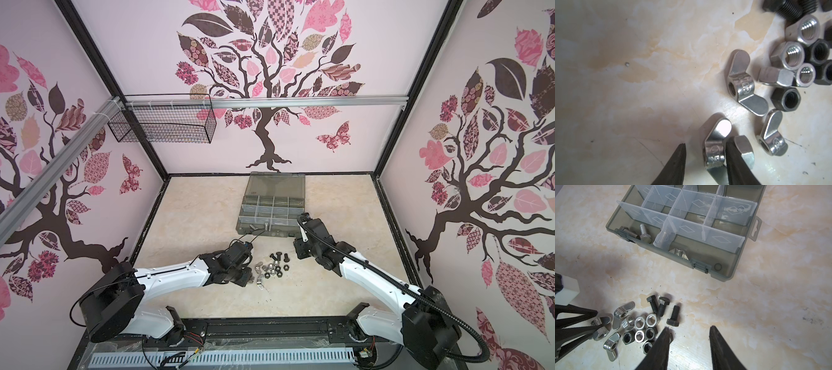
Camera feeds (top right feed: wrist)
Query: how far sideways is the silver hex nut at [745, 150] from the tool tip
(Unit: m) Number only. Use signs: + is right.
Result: 0.034
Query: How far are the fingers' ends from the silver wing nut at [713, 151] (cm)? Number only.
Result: 1.0
